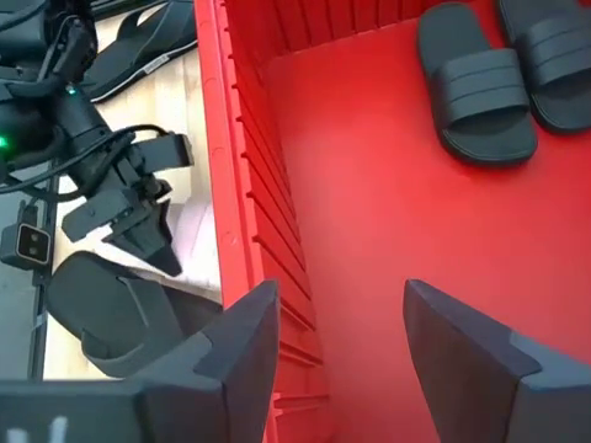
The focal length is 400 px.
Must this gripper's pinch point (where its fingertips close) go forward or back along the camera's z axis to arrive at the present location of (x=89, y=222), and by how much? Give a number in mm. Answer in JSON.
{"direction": "forward", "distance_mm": 206}

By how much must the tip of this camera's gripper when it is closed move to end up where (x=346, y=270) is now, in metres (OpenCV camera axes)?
(0.040, 0.032, 0.311)

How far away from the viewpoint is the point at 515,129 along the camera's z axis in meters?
0.418

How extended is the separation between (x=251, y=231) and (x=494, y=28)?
1.519 feet

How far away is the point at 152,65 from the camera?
605 millimetres

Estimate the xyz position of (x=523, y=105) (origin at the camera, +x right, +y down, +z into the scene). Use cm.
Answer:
(23.9, -12.2, 40.6)

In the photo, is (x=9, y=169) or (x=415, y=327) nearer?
(x=415, y=327)

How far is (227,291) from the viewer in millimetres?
235

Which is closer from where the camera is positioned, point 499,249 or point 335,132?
point 499,249

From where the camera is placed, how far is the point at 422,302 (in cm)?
9.1

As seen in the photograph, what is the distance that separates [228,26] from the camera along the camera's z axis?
1.079 ft

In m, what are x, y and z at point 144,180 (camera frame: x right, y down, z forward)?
(-0.146, -0.040, 0.393)

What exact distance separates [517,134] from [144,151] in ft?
1.258

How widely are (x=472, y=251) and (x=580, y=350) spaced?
0.126 m

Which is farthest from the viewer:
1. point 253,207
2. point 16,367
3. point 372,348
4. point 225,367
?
point 16,367

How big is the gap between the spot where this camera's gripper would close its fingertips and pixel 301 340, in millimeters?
220

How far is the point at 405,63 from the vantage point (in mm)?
514

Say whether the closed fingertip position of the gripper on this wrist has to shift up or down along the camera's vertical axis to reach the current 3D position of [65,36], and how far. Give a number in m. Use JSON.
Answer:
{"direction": "up", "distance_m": 0.171}

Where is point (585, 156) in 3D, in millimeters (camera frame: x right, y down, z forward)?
(313, -70, 415)

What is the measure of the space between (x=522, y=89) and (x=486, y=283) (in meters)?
0.210

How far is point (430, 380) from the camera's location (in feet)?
0.304

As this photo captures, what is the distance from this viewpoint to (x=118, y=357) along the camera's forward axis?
393 mm

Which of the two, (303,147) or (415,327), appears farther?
(303,147)

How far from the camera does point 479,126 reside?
42.5 cm

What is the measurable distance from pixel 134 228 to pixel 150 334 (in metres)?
0.103

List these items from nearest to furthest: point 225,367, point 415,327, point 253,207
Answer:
point 225,367 → point 415,327 → point 253,207

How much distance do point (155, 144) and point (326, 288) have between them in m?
0.222
